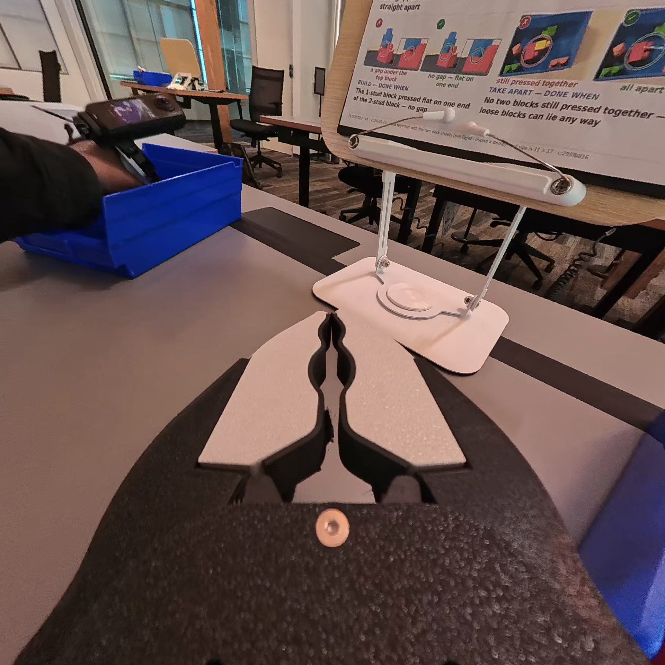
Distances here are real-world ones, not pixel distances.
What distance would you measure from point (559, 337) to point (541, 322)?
29 mm

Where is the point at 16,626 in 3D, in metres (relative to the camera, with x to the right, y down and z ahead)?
(-0.149, 0.139, 0.131)

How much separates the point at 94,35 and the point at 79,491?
7.267 m

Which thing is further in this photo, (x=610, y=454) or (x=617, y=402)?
(x=617, y=402)

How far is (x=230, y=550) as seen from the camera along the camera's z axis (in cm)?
4.7

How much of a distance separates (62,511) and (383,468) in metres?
0.214

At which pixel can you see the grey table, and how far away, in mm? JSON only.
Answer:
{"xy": [126, 360], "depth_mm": 258}

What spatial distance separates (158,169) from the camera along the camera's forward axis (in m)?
0.544

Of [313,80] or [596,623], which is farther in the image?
[313,80]

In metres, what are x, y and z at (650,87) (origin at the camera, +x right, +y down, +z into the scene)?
(0.199, -0.154, 0.175)

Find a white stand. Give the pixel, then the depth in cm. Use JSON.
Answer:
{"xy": [424, 324], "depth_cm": 33.4}

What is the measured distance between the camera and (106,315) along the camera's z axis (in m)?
0.303

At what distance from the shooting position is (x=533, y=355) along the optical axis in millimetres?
313

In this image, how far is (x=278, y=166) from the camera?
3.795 meters

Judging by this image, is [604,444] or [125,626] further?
[604,444]

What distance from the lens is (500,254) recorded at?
28.3 cm

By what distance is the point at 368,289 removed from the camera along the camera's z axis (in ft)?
1.258

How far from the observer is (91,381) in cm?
23.7

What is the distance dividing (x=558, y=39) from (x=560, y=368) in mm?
281
